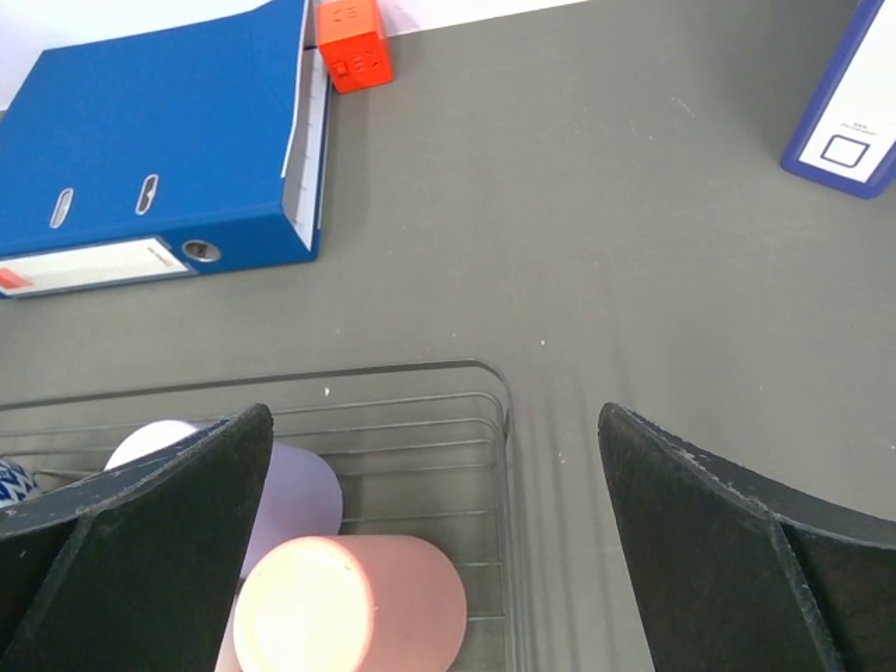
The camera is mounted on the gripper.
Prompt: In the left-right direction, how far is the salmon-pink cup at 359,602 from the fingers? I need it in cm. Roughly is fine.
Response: Left 3 centimetres

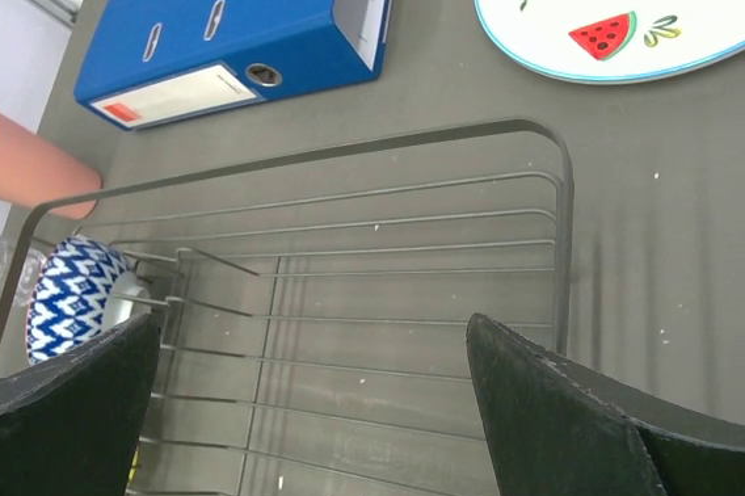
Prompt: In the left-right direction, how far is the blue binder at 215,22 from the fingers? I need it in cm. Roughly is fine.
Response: Left 8 centimetres

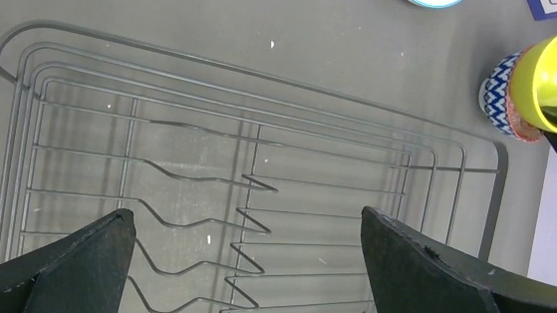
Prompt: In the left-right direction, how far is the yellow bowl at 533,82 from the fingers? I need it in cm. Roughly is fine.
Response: Right 31 centimetres

